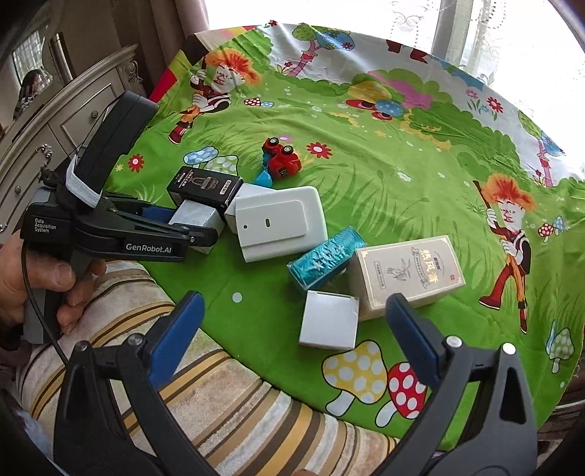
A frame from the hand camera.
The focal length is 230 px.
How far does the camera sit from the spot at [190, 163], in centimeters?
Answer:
About 29.4 centimeters.
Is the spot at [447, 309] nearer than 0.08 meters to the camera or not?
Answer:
No
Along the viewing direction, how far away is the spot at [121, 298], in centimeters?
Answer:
That's 14.4 centimeters.
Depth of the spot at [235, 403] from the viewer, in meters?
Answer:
Roughly 0.117 meters.
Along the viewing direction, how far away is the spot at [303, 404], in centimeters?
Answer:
I'd say 14.8 centimeters.
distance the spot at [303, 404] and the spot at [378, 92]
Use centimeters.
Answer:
Straight line: 50.5 centimeters.
